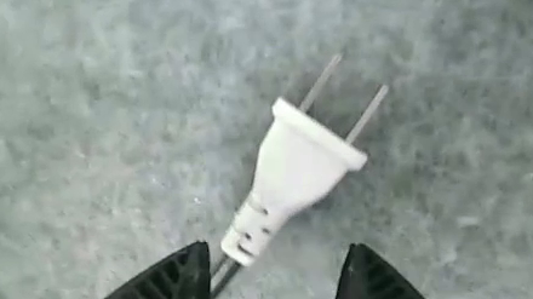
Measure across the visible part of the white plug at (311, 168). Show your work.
Physical size ≈ 2.0 cm
Edges: (259, 148), (341, 180)
Size in the image = √((341 - 259)² + (180 - 148)²) = 88 px
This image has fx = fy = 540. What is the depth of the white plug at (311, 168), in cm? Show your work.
Distance from the camera = focal length · physical size / size in the image = 540 · 2.0 / 88 = 12.3 cm
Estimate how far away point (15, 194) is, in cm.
14.6
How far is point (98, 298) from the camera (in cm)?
14.7
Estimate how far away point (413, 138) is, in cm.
13.1
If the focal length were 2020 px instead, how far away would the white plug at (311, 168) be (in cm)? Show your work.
Distance from the camera = focal length · physical size / size in the image = 2020 · 2.0 / 88 = 45.9 cm
